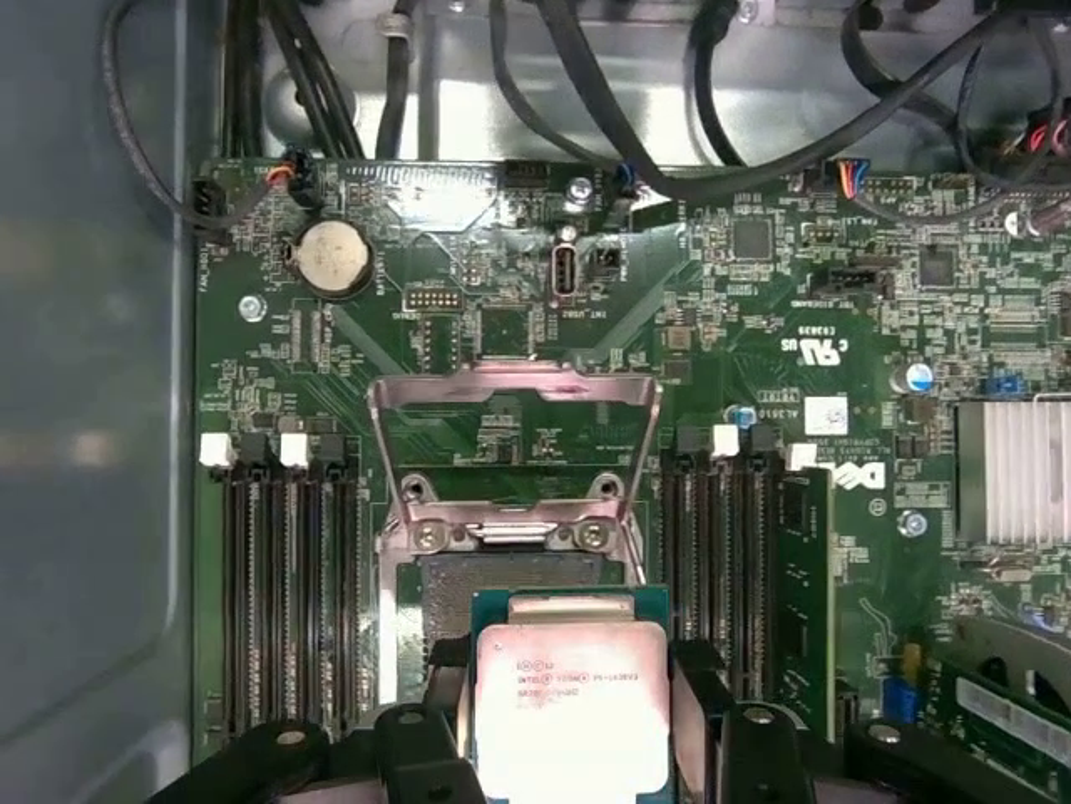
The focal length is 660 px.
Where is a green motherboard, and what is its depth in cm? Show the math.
Position in the image: (794, 319)
Edges: (238, 458), (956, 458)
Size in the image = 956 − 238 = 718 px
Actual size ≈ 20.9 cm
Depth = focal length × actual size ÷ size in the image = 660 × 20.9 ÷ 718 = 19.2 cm
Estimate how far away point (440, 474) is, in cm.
19.3
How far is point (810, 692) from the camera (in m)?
0.17
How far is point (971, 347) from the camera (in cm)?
20.2
